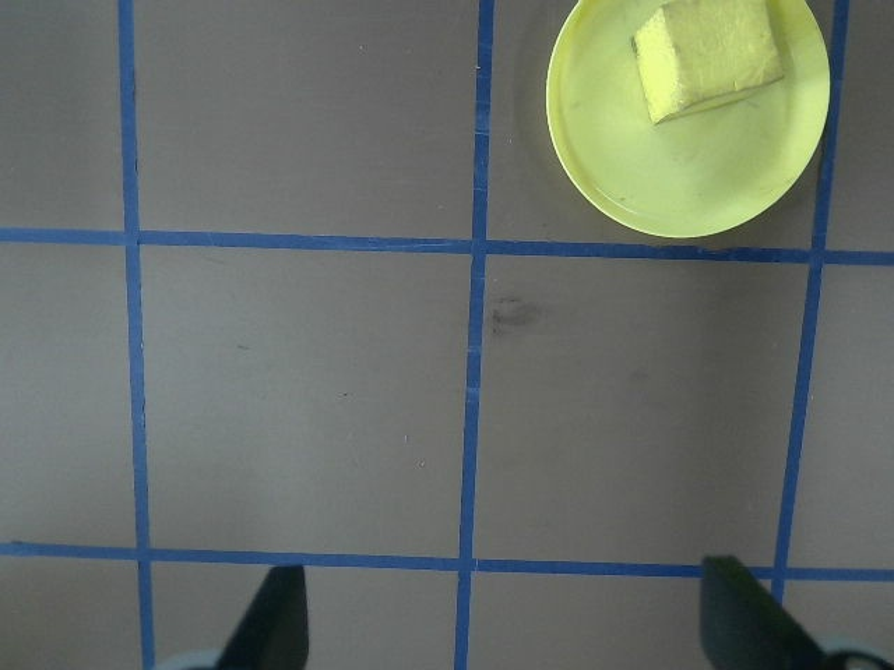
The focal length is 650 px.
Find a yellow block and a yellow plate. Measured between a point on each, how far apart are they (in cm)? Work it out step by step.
Yellow block: pixel (706, 52), depth: about 37.2 cm
Yellow plate: pixel (693, 175), depth: about 44.0 cm
Gap in the image plane: about 5.7 cm
Depth gap = 44.0 - 37.2 = 6.8 cm
Straight-line distance = sqrt(gap in the image plane^2 + depth gap^2) = sqrt(5.7^2 + 6.8^2) = 8.9 cm
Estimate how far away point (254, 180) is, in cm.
44.5
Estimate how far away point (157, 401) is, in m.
0.47
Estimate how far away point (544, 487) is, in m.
0.48
